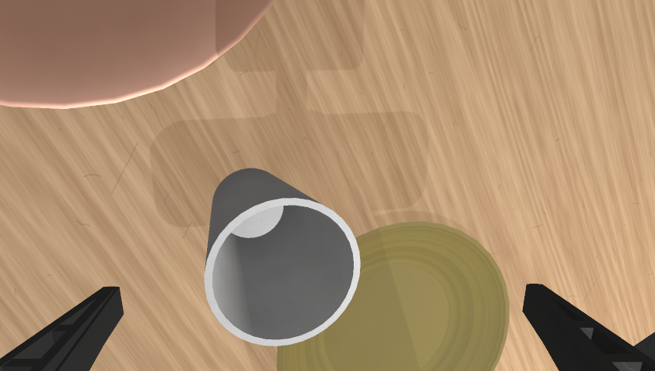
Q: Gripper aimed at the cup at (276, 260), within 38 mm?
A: No
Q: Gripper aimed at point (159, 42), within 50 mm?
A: No
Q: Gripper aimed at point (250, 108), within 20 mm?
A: No
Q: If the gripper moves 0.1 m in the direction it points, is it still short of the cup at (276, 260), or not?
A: Yes
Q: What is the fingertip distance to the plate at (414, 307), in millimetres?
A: It's 249 mm.
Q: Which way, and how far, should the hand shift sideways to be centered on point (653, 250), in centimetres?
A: Around 27.6 cm right.
